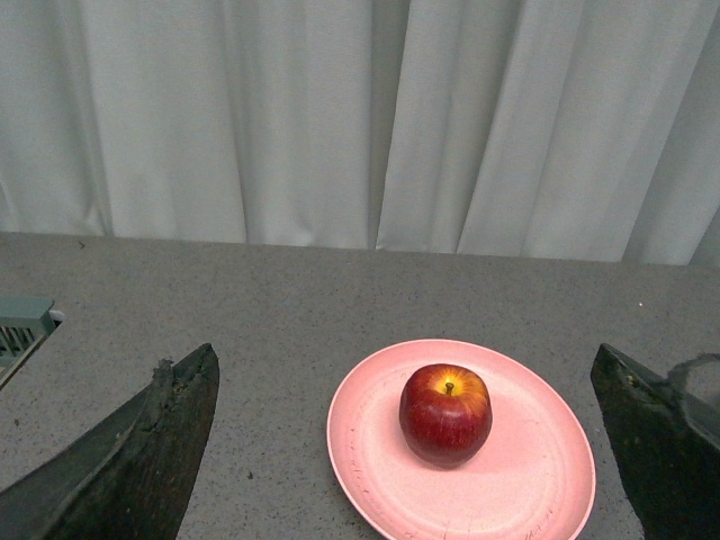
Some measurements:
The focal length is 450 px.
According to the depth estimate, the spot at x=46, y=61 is 57 centimetres from the camera.
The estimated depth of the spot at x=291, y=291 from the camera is 60 centimetres.
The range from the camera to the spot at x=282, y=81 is 57 centimetres.
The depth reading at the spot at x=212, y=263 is 64 centimetres.
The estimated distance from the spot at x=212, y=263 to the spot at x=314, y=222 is 16 centimetres.
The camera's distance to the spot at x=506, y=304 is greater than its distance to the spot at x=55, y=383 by 15 centimetres.
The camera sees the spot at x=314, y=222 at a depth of 68 centimetres.
